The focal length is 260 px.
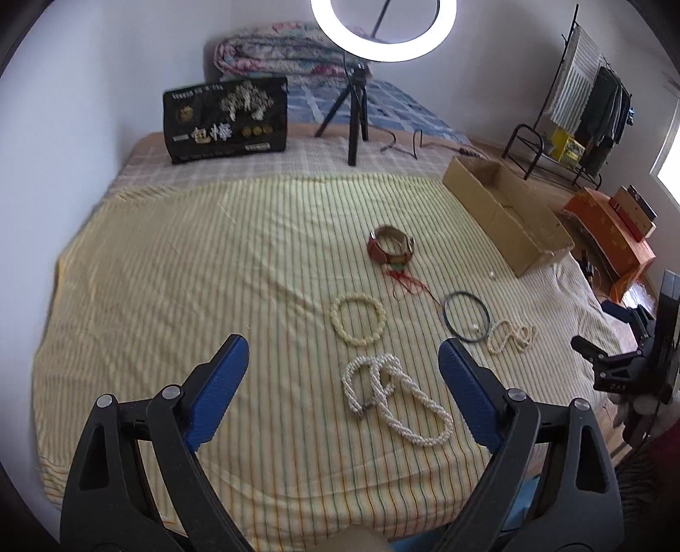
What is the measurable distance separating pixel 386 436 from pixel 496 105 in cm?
234.3

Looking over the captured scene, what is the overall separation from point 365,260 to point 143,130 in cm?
61.4

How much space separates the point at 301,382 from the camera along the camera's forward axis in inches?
8.45

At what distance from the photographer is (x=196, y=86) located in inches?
12.73

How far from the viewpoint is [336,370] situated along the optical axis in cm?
22.6

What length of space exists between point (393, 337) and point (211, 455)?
0.679ft

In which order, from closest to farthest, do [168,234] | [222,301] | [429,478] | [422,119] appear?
[429,478]
[222,301]
[168,234]
[422,119]

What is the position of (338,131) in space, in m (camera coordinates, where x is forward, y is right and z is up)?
(0.564, -0.007, 0.324)

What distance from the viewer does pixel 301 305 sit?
262 mm

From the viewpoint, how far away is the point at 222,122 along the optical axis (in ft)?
1.253

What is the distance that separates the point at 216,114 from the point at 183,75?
0.533 metres

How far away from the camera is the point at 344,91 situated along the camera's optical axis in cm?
43.0

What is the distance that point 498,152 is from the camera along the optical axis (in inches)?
70.40

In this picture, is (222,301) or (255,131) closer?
(222,301)

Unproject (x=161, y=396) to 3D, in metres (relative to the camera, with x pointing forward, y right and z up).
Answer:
(0.062, -0.057, -0.041)

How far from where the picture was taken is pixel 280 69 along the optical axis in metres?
0.874

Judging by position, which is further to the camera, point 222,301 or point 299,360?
point 222,301

